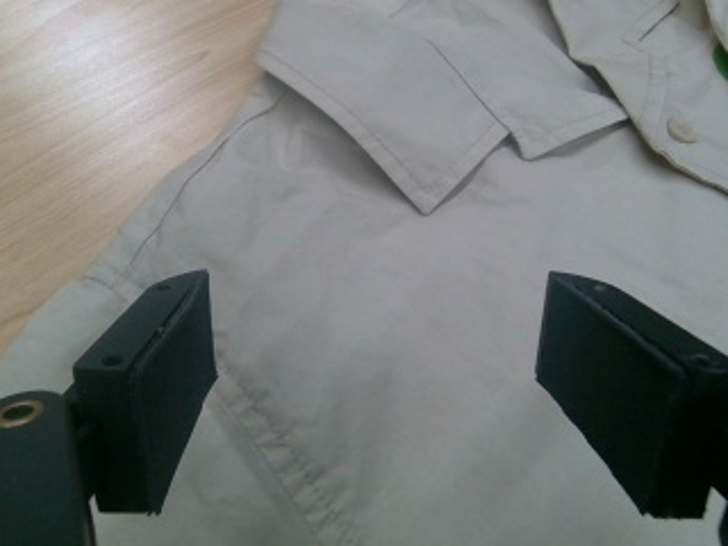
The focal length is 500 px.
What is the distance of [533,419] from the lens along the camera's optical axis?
0.128 m

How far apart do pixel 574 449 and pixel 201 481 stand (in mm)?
92

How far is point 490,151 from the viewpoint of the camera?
169 mm

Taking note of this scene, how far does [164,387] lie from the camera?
73 mm

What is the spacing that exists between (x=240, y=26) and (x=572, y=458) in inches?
8.01

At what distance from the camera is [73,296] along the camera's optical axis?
135 millimetres

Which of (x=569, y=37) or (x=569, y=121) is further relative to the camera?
(x=569, y=37)

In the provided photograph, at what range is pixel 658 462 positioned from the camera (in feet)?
0.232

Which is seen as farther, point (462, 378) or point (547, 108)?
point (547, 108)

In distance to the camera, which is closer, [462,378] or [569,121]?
[462,378]

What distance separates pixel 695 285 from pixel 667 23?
5.25 inches

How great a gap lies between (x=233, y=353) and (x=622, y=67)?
0.177 meters

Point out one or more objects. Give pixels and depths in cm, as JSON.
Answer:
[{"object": "cloth", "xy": [419, 283], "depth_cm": 14.8}, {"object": "collar", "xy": [419, 126], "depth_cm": 16.3}]

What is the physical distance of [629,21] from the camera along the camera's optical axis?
0.214 metres

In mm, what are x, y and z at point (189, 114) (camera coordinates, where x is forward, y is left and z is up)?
(180, 65, 59)

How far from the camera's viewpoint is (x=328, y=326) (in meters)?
0.137

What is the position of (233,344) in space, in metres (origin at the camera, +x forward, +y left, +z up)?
(0.128, 0.034, -0.019)

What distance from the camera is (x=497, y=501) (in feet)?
0.385
